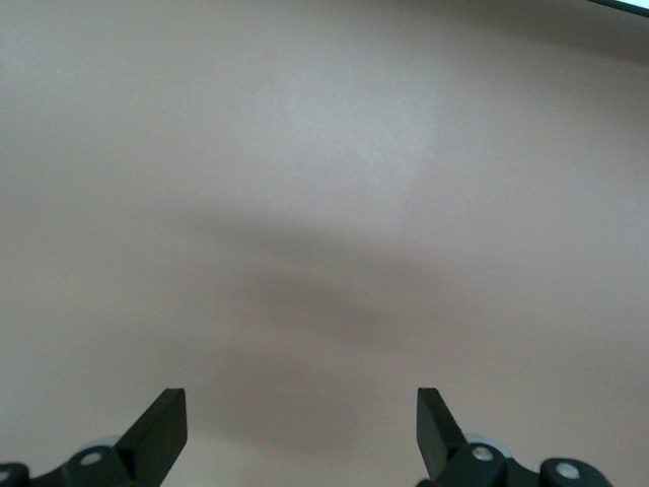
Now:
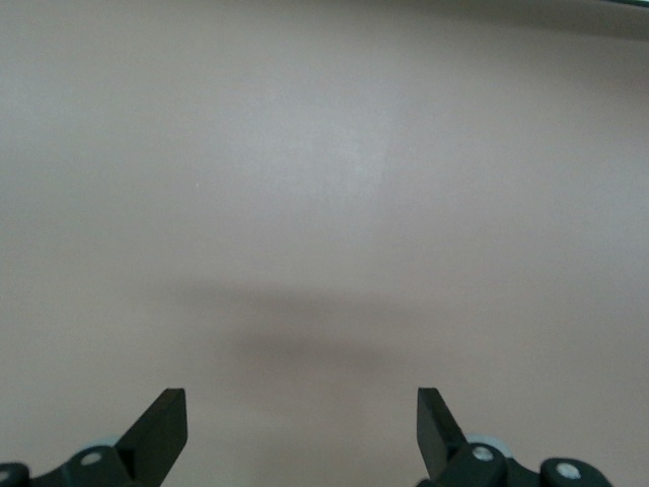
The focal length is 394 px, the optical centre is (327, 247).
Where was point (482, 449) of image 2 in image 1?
on the gripper
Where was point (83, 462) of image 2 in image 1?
on the gripper
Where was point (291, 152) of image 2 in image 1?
[309, 174]
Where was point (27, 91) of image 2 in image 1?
[28, 76]
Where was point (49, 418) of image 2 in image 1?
[35, 415]
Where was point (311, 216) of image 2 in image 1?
[323, 246]
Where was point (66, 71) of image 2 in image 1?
[71, 57]
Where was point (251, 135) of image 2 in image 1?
[267, 150]
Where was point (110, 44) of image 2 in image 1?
[120, 31]
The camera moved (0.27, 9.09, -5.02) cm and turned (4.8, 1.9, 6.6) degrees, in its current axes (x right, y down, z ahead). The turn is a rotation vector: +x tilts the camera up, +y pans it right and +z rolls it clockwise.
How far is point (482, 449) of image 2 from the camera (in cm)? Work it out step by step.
Match in image 1: it moves with the camera, so can't triangulate
Depth by eye ≈ 10.4 cm
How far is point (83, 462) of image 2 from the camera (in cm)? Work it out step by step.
Match in image 1: it moves with the camera, so can't triangulate
Depth by eye ≈ 10.2 cm
